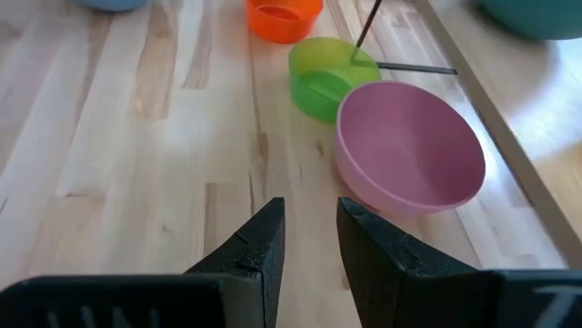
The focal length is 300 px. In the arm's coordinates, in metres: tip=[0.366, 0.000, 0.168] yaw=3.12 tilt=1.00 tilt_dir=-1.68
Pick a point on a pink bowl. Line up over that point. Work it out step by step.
Pink bowl: pixel (411, 159)
Going straight down, the gripper lands at: (270, 307)
Gap right in the picture ≈ 0.156 m
Gap up in the picture ≈ 0.158 m
Picture right, in the arm's axes = (cos(yaw), sin(yaw)) = (cos(3.12), sin(3.12)) = (-1.000, 0.022)
Picture up, in the arm's axes = (-sin(yaw), cos(yaw)) = (-0.022, -1.000)
Move = gap right * picture right + gap up * picture up = 0.156 * (-1.000, 0.022) + 0.158 * (-0.022, -1.000) = (-0.159, -0.155) m
Goal = tip + move = (0.366, 0.000) + (-0.159, -0.155) = (0.207, -0.155) m
Length of the move = sqrt((-0.159)^2 + (-0.155)^2) = 0.222 m
Lined up already (within 0.02 m)? 0.222 >= 0.02, so no
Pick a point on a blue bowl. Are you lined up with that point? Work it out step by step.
Blue bowl: pixel (544, 19)
Going straight down, the gripper lands at: (270, 307)
Gap right in the picture ≈ 0.197 m
Gap up in the picture ≈ 0.186 m
Picture right, in the arm's axes = (cos(yaw), sin(yaw)) = (cos(3.12), sin(3.12)) = (-1.000, 0.022)
Picture up, in the arm's axes = (-sin(yaw), cos(yaw)) = (-0.022, -1.000)
Move = gap right * picture right + gap up * picture up = 0.197 * (-1.000, 0.022) + 0.186 * (-0.022, -1.000) = (-0.201, -0.182) m
Goal = tip + move = (0.366, 0.000) + (-0.201, -0.182) = (0.165, -0.182) m
Length of the move = sqrt((-0.201)^2 + (-0.182)^2) = 0.271 m
Lined up (within 0.02 m)? 0.271 >= 0.02, so no
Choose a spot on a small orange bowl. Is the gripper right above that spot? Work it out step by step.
Small orange bowl: pixel (285, 24)
Going straight down, the gripper lands at: (270, 307)
Gap right in the picture ≈ 0.001 m
Gap up in the picture ≈ 0.342 m
Picture right, in the arm's axes = (cos(yaw), sin(yaw)) = (cos(3.12), sin(3.12)) = (-1.000, 0.022)
Picture up, in the arm's axes = (-sin(yaw), cos(yaw)) = (-0.022, -1.000)
Move = gap right * picture right + gap up * picture up = 0.001 * (-1.000, 0.022) + 0.342 * (-0.022, -1.000) = (-0.009, -0.342) m
Goal = tip + move = (0.366, 0.000) + (-0.009, -0.342) = (0.357, -0.342) m
Length of the move = sqrt((-0.009)^2 + (-0.342)^2) = 0.342 m
Lined up (within 0.02 m)? 0.342 >= 0.02, so no
